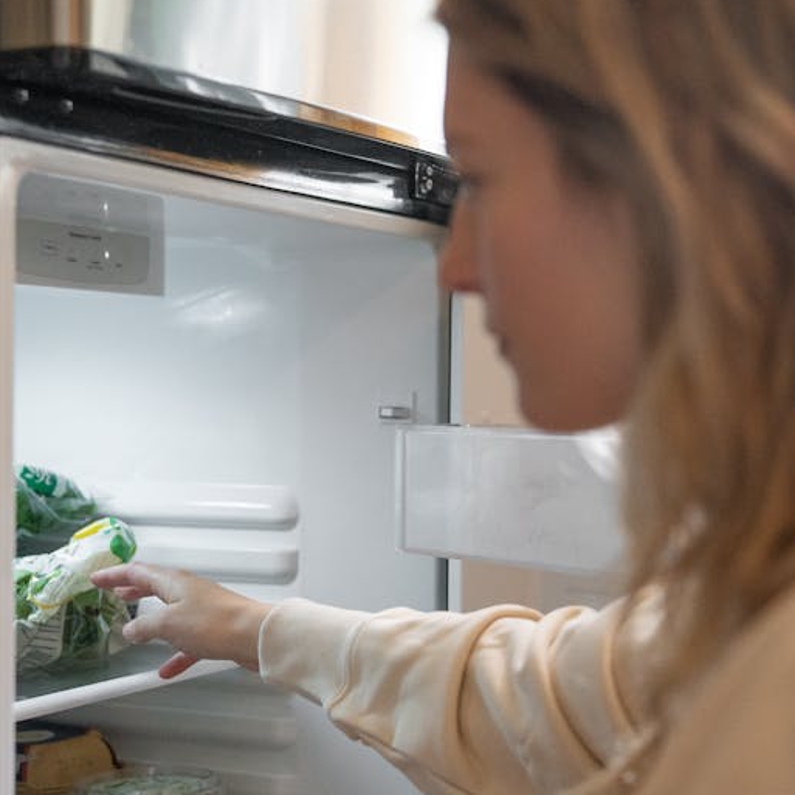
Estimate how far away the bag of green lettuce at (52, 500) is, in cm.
141.1
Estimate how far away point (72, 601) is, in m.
1.281
